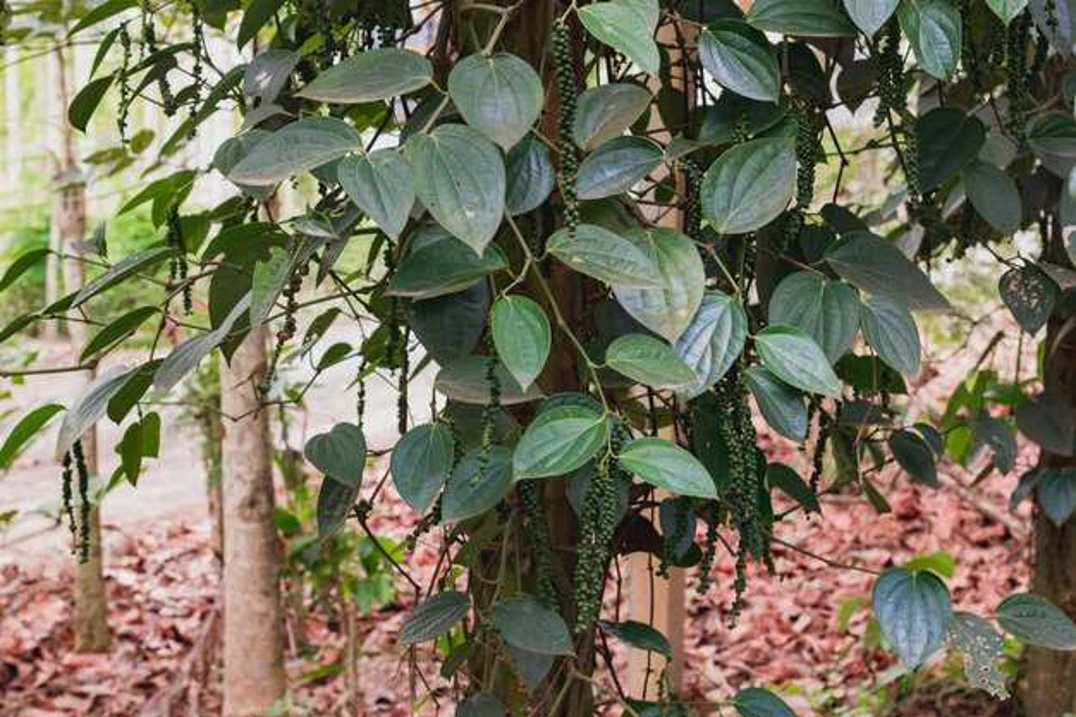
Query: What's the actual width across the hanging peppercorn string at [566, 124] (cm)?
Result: 1.1 centimetres.
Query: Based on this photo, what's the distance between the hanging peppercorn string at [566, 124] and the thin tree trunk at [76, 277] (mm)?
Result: 1996 millimetres.
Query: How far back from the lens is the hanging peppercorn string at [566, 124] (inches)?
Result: 46.6 inches.
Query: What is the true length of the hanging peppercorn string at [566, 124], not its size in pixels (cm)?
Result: 13.7 centimetres.
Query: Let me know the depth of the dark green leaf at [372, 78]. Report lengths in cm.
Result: 117.6 centimetres.
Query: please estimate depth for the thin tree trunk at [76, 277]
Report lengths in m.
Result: 3.014 metres.
